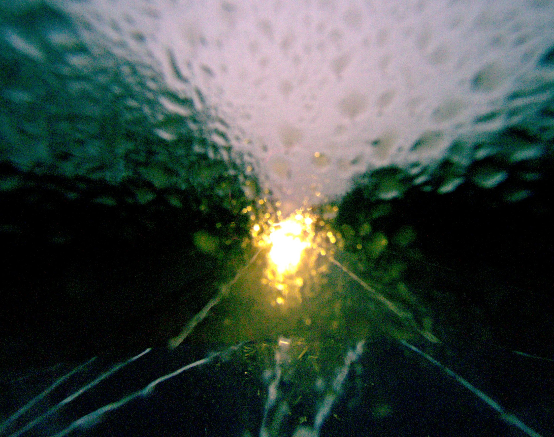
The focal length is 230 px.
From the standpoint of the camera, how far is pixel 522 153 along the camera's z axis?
10.6 meters

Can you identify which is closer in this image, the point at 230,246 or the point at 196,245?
the point at 230,246

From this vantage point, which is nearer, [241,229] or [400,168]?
[400,168]

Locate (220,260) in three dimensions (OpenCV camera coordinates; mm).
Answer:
(-2902, 2135, 11829)

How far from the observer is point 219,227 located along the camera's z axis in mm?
35744

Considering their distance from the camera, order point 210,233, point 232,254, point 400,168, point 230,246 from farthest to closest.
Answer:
1. point 210,233
2. point 400,168
3. point 230,246
4. point 232,254

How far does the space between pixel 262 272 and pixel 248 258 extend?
3.79 m

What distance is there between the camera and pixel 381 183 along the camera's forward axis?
105ft

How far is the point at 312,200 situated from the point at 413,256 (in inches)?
2394

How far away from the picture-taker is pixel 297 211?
7144 cm

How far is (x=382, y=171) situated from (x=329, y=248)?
21.9 meters

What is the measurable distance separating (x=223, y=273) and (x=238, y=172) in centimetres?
3630

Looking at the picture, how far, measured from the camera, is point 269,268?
8.60 m

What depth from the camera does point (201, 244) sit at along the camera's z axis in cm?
2418

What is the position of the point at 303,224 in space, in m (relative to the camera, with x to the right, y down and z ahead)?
(6.02, 1.31, 52.35)

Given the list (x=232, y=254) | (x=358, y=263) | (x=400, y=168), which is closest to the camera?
(x=358, y=263)

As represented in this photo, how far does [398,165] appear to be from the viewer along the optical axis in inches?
1258

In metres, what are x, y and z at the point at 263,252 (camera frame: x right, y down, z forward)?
(-0.79, 1.98, 13.34)

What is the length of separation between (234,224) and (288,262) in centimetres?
3278

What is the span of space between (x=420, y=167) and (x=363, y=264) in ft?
75.5

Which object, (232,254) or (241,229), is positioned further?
(241,229)

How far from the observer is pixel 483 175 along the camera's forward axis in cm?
1039

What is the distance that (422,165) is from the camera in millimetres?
25167
